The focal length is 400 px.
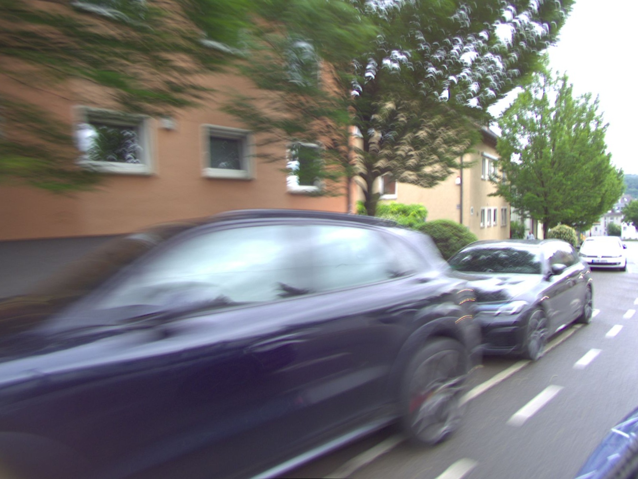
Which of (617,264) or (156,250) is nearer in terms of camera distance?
(156,250)

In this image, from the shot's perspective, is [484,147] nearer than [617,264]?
No

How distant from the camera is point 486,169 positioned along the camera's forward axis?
913 inches

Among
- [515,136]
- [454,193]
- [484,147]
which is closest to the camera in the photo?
[515,136]

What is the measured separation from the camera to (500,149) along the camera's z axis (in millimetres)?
21193

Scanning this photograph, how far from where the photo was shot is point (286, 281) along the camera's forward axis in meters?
4.14

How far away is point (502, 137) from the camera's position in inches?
766

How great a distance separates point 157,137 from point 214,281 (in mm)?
5854

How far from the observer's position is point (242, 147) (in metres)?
10.0

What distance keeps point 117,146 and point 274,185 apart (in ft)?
14.2

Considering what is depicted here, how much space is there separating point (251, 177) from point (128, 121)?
18.7ft

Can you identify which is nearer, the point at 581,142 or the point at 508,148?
the point at 581,142

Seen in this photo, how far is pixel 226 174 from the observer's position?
9.57m

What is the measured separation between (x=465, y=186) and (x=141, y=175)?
55.9 feet

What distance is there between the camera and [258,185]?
33.1 ft

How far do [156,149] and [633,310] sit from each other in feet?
33.7

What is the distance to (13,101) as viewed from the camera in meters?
3.86

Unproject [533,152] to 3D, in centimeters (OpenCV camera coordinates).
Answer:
(1123, -441, 2116)

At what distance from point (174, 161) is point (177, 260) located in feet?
23.8

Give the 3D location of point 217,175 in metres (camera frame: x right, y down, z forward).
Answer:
(-2.46, -1.49, 9.41)

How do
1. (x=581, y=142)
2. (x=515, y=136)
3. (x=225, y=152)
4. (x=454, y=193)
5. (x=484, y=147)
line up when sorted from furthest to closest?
(x=484, y=147)
(x=454, y=193)
(x=515, y=136)
(x=581, y=142)
(x=225, y=152)

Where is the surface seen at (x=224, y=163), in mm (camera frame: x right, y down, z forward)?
(-2324, -1790, 9569)

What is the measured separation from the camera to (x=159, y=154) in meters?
8.27
